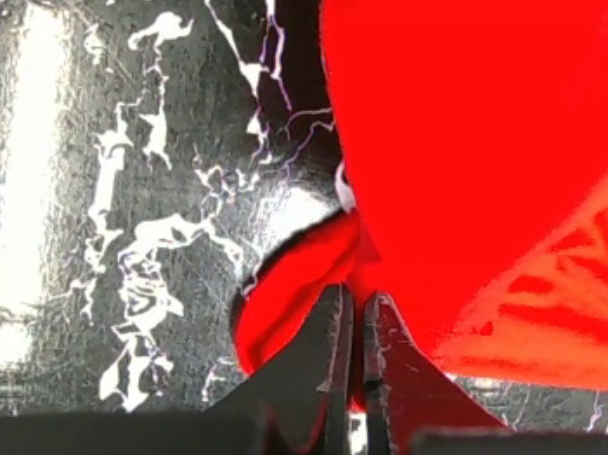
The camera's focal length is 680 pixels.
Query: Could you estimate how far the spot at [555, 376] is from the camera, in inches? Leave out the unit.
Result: 11.9
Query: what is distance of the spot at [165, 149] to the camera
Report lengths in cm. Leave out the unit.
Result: 26.1
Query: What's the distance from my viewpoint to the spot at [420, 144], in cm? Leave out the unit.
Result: 23.6
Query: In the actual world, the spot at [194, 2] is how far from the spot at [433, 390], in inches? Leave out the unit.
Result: 7.7
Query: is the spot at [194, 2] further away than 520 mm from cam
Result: no
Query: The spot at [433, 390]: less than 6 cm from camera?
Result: no
